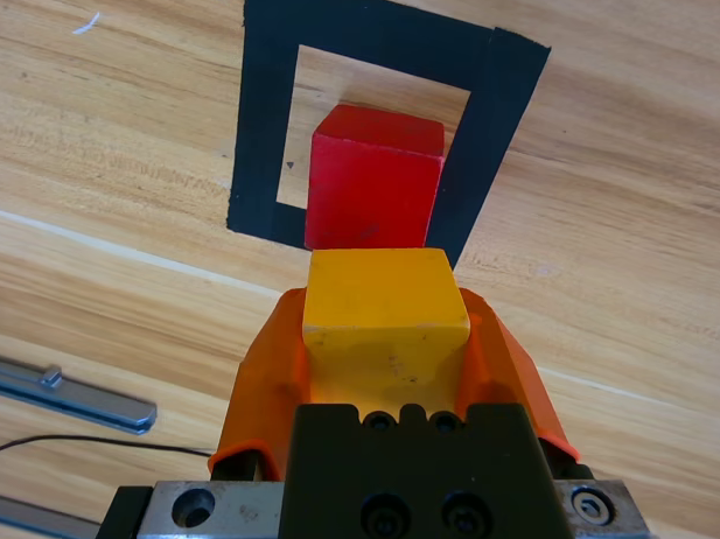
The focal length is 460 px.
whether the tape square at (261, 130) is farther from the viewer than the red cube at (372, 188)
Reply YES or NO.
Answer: YES
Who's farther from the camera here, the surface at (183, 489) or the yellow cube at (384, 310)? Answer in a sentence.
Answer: Between the surface at (183, 489) and the yellow cube at (384, 310), the greater distance from the camera belongs to the yellow cube at (384, 310).
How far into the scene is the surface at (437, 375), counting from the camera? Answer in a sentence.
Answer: The distance between the lens and the surface at (437, 375) is 122 mm.
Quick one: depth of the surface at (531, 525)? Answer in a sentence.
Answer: Along the camera's viewing axis, the surface at (531, 525) is 62 mm out.
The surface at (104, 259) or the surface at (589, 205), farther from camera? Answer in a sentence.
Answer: Checking the surface at (104, 259) against the surface at (589, 205), the farther from the camera turns out to be the surface at (104, 259).
